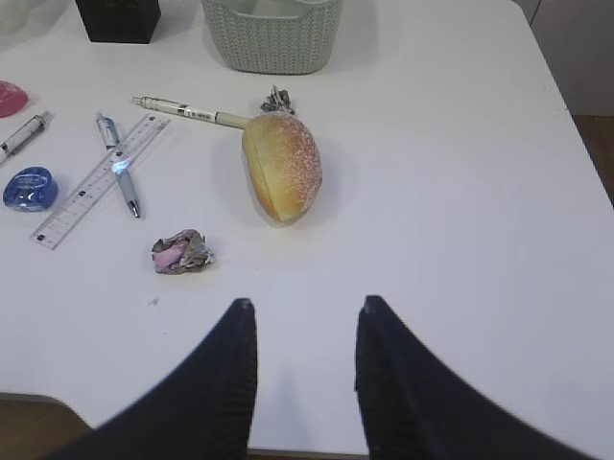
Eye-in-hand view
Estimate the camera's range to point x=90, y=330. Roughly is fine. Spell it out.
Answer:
thirty-five centimetres
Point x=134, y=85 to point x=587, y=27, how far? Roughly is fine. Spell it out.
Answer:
one hundred twenty centimetres
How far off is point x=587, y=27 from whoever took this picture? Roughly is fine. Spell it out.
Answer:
one hundred twenty-two centimetres
